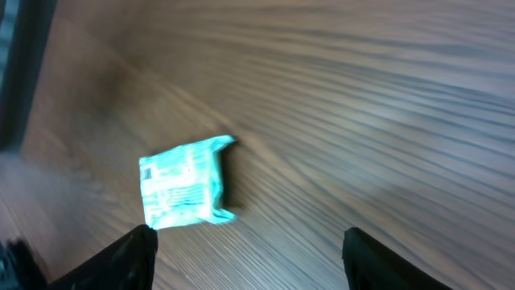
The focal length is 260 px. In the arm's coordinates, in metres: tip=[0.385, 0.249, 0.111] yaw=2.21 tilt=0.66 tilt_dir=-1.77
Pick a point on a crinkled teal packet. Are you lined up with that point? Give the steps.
Crinkled teal packet: pixel (179, 172)
Going straight down, the gripper lands at: (326, 196)
Offset right in the image ~ -0.126 m
Offset up in the image ~ 0.015 m
Image right, in the arm's axes = (cos(yaw), sin(yaw)) = (cos(2.21), sin(2.21)) = (-0.597, 0.803)
Image up, in the arm's axes = (-sin(yaw), cos(yaw)) = (-0.803, -0.597)
Move = offset right * image right + offset up * image up = -0.126 * (-0.597, 0.803) + 0.015 * (-0.803, -0.597) = (0.063, -0.110) m
Goal = tip + move = (0.385, 0.249) + (0.063, -0.110) = (0.448, 0.139) m
Distance to move = sqrt(0.063**2 + (-0.110)**2) = 0.127 m
Lined up (within 0.02 m)? 0.127 >= 0.02, so no
